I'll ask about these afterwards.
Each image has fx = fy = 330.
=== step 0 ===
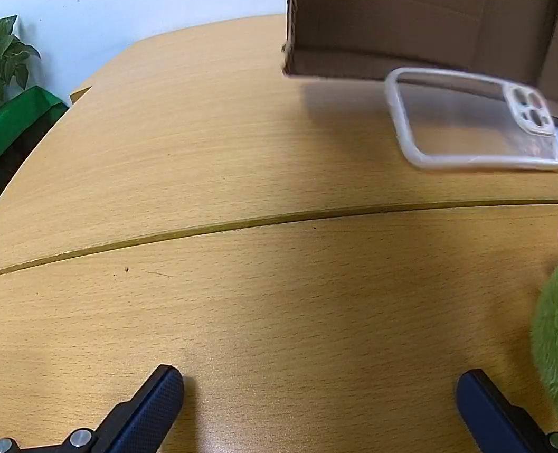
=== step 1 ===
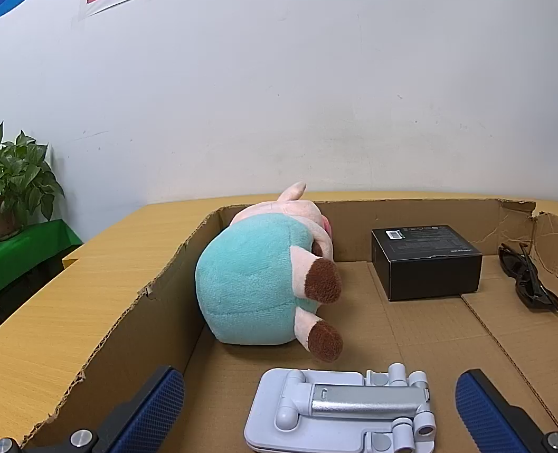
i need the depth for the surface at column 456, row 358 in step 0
4.2 inches
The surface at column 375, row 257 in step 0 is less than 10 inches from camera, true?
yes
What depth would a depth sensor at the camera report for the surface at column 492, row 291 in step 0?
4.9 inches
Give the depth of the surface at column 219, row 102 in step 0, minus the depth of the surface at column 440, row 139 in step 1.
-19.7 inches
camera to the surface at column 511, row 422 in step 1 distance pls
2.3 inches
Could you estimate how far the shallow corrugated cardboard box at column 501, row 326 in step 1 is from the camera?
9.1 inches
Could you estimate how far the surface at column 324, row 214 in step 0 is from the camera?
6.5 inches
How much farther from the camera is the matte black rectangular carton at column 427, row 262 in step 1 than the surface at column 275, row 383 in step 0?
6.8 inches
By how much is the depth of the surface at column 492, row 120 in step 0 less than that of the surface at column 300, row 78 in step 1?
21.4 inches
